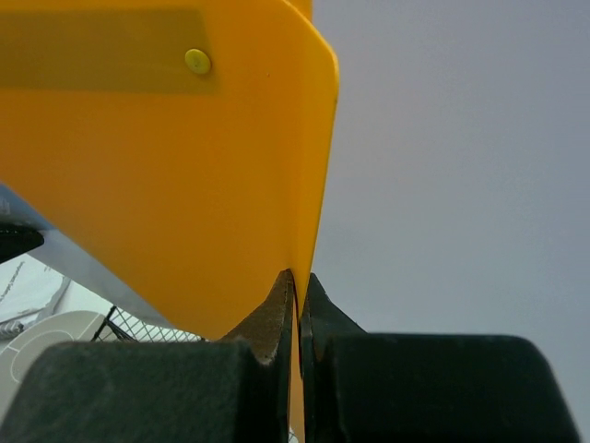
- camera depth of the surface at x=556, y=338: 13.4 in.
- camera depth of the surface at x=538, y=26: 8.5 in.
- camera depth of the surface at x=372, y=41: 10.6 in.
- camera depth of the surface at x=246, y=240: 7.1 in.
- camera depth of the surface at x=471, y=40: 9.3 in.
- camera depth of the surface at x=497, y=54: 9.2 in.
